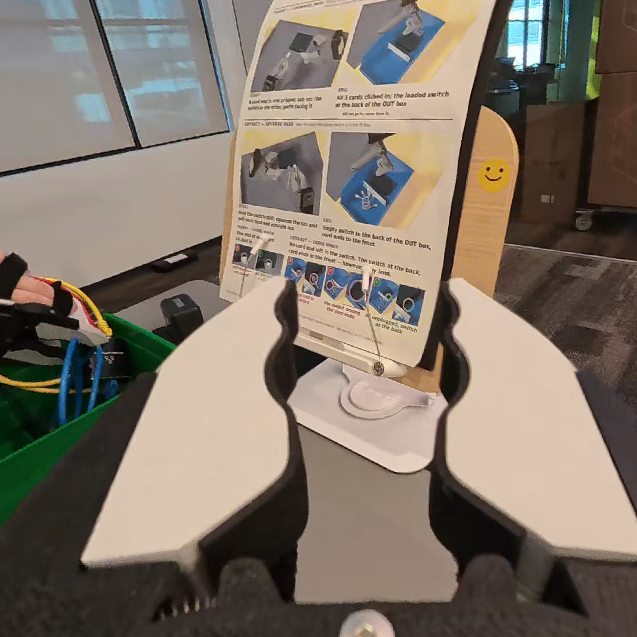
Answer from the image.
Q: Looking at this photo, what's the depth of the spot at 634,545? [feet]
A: Approximately 0.2 feet.
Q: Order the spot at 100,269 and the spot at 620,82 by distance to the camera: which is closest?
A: the spot at 620,82
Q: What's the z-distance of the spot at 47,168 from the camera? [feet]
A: The camera is 9.3 feet from the spot at 47,168.
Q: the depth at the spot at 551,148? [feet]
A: Depth: 9.5 feet.
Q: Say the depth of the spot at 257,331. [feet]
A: It's about 0.4 feet away.
